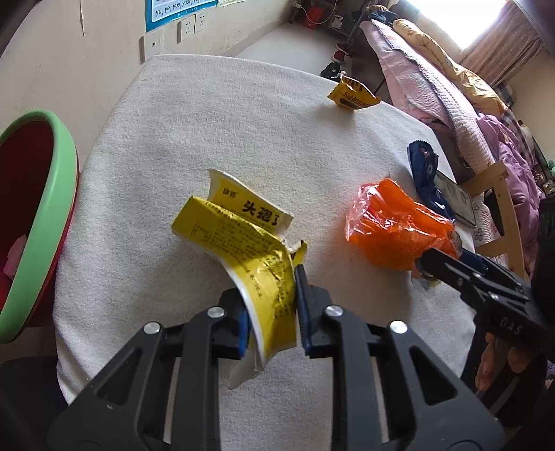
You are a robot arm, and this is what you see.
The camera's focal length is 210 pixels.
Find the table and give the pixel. (215,139)
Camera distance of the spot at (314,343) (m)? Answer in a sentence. From where the picture was taken, the spot at (314,343) is about 0.064 meters away.
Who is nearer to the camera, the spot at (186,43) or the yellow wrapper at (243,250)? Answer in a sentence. Of the spot at (186,43) and the yellow wrapper at (243,250), nearest the camera position is the yellow wrapper at (243,250).
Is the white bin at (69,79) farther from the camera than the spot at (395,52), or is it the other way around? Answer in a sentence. There isn't a white bin in this view.
